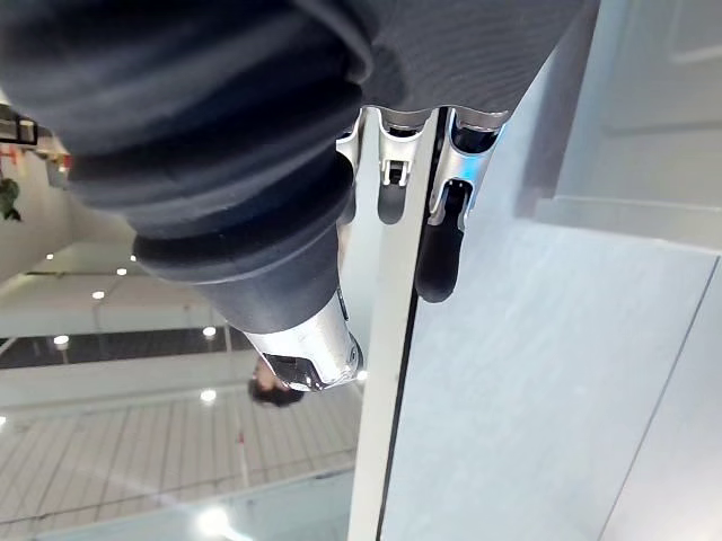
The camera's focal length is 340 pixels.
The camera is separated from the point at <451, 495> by 0.481 meters.
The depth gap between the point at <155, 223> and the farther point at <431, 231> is 0.074 meters.
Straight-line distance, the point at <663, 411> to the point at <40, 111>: 0.848 meters.
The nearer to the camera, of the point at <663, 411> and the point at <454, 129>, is the point at <454, 129>.
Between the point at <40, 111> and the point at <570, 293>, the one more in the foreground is the point at <40, 111>.
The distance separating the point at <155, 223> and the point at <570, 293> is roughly 0.539 meters.
